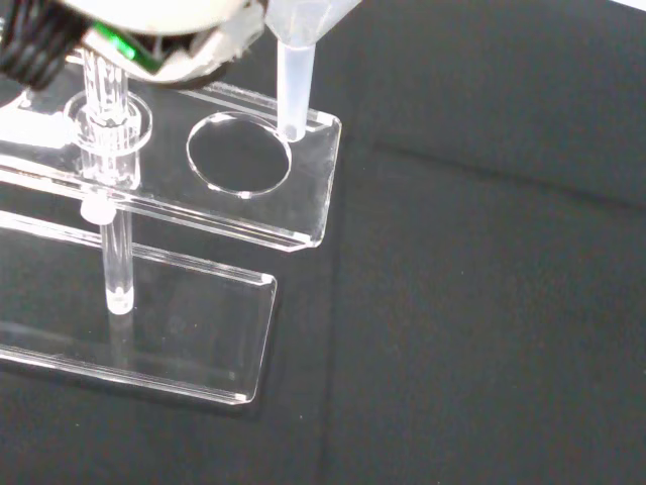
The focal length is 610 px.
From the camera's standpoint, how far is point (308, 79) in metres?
0.268

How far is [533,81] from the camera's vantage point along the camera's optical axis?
2.181 ft

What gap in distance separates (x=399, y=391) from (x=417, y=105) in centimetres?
29.1

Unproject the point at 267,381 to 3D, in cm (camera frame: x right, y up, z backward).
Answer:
(-3.9, -9.2, -41.3)

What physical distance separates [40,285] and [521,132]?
0.454 m

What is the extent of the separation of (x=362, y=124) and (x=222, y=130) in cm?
30.9

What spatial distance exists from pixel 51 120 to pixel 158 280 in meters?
0.189

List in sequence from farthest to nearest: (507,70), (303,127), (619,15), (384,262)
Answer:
(619,15)
(507,70)
(384,262)
(303,127)

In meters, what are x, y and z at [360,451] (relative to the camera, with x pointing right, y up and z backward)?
(0.023, -0.136, -0.404)

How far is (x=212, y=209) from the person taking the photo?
0.824 feet

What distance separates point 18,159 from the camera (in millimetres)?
246

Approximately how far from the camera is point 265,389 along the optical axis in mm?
410

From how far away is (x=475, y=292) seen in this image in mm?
496

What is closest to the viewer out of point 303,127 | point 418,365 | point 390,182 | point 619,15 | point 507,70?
point 303,127

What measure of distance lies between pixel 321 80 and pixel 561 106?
0.262m

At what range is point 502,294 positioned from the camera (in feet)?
1.645

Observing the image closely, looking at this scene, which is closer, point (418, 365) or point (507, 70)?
point (418, 365)

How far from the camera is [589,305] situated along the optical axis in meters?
0.519

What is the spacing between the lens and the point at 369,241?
49.6 cm

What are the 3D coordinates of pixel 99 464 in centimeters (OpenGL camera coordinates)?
(-13.2, -12.8, -36.2)

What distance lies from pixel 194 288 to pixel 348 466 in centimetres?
15.9

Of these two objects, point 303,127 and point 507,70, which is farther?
point 507,70

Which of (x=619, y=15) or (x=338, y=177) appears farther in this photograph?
(x=619, y=15)
